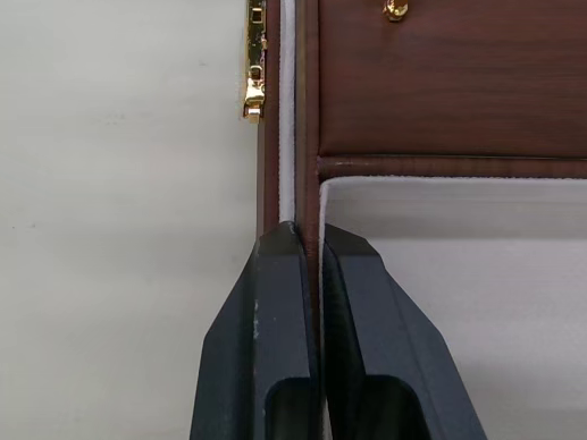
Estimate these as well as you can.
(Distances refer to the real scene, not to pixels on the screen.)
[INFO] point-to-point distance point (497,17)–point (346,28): 3.1 centimeters.
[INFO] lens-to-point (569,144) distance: 8.9 centimeters.
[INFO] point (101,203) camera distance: 16.1 centimeters.
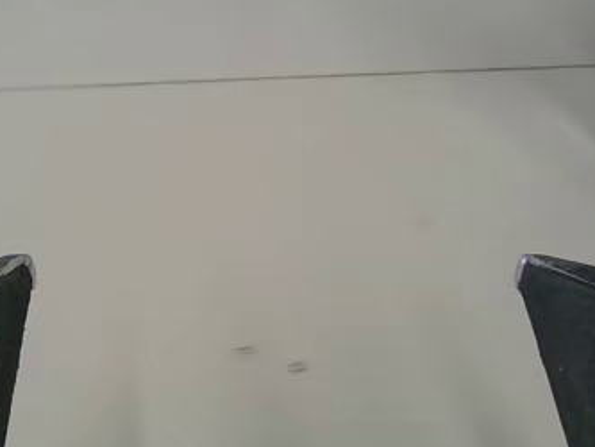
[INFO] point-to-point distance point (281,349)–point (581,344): 9.6 centimeters.
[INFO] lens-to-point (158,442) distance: 15.1 centimeters.
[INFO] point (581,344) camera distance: 8.9 centimeters.
